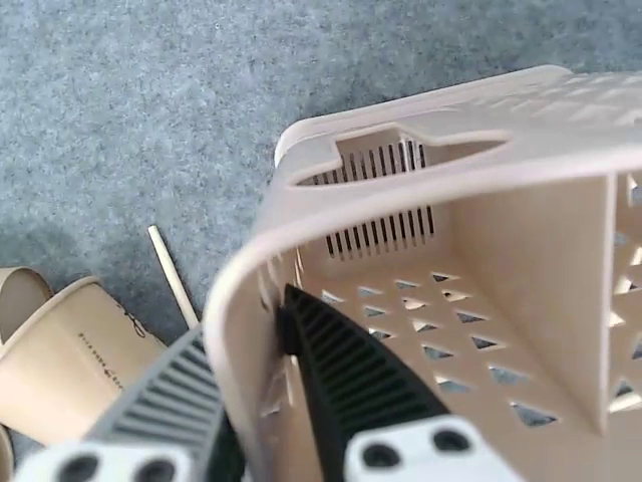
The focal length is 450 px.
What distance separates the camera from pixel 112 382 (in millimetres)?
189

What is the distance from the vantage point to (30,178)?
0.252m

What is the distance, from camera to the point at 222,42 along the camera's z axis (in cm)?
24.6

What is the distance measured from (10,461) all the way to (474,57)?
0.336 meters

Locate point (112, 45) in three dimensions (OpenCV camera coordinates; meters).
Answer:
(-0.113, -0.108, 0.250)

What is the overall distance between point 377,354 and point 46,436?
0.163m

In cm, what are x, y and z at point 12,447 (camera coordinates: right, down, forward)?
(-17.2, 11.4, 25.2)

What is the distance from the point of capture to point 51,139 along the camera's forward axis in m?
0.252

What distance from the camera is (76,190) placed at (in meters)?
0.250

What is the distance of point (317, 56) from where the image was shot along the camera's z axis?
0.798 feet

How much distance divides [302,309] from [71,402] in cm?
12.2

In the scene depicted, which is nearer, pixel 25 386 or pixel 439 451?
pixel 439 451

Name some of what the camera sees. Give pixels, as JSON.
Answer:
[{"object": "basket", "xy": [532, 252]}]

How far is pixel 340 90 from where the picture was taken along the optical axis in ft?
0.795

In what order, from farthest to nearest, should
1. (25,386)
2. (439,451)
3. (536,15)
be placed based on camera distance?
(536,15) → (25,386) → (439,451)

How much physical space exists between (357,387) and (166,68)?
219 millimetres

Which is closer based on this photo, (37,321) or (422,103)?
(37,321)

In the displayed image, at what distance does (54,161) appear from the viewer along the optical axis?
0.824 feet
